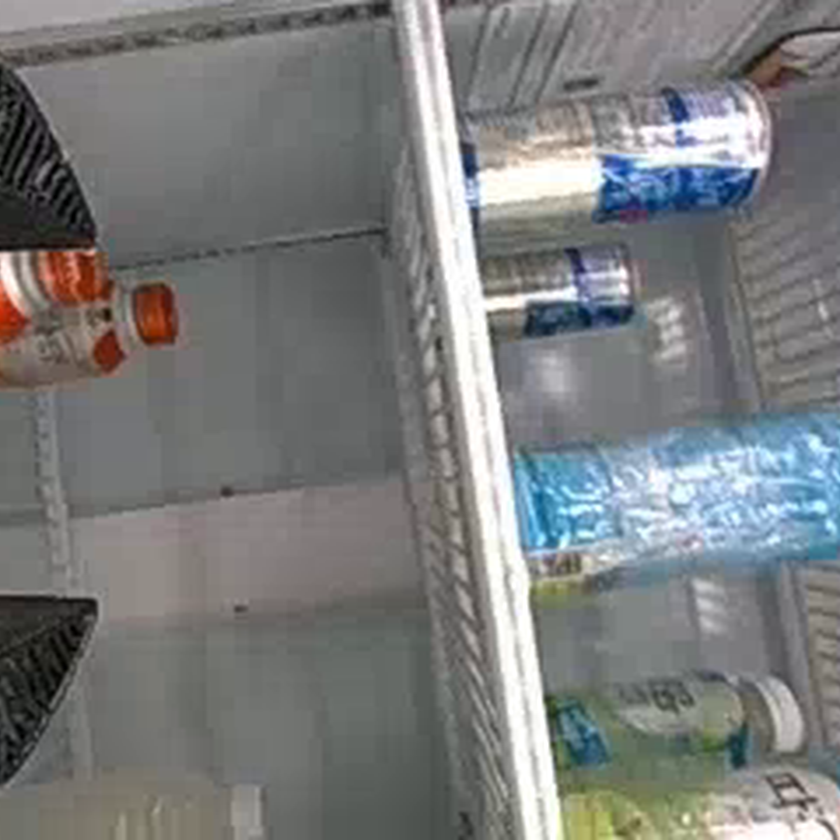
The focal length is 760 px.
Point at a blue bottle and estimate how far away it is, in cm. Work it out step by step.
Location: (764, 491)
Edge pixels: (733, 424), (753, 566)
Apparent size = √((753 - 733)² + (566 - 424)²) = 143 px
Real size ≈ 5.8 cm
Depth = focal length · real size / apparent size = 760 · 5.8 / 143 = 30.8 cm
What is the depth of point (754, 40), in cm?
38.7
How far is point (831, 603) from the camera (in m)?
0.564
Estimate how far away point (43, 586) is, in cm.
58.4
